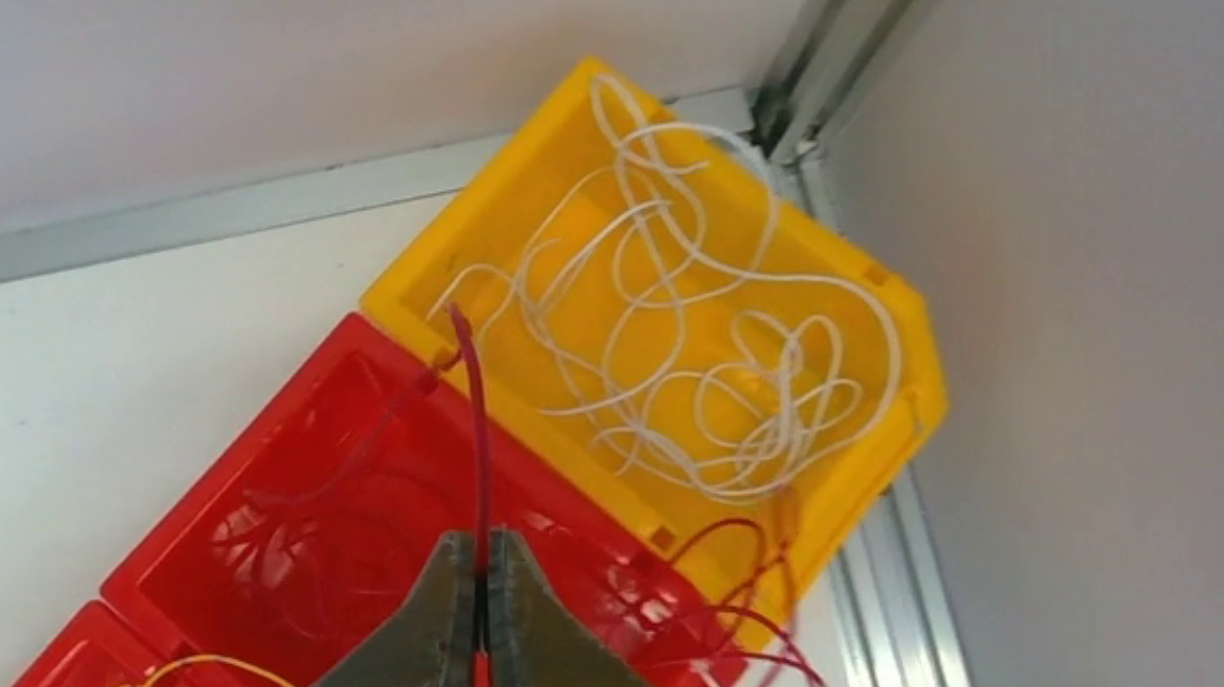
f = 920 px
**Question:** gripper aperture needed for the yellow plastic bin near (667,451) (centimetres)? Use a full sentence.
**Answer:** A grasp on the yellow plastic bin near (667,451) requires a jaw opening of about 11.2 cm.

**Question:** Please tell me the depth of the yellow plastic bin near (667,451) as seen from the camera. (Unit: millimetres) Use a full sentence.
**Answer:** From the viewpoint of this photo, the yellow plastic bin near (667,451) is 361 mm away.

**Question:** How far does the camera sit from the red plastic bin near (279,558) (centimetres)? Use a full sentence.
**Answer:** The distance between the lens and the red plastic bin near (279,558) is 35.5 cm.

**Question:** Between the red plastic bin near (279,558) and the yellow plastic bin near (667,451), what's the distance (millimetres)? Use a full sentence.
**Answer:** The 3D distance between the red plastic bin near (279,558) and the yellow plastic bin near (667,451) comes to 156 mm.

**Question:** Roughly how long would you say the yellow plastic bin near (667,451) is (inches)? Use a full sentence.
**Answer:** Lengthwise, the yellow plastic bin near (667,451) comes in at around 7.1 in.

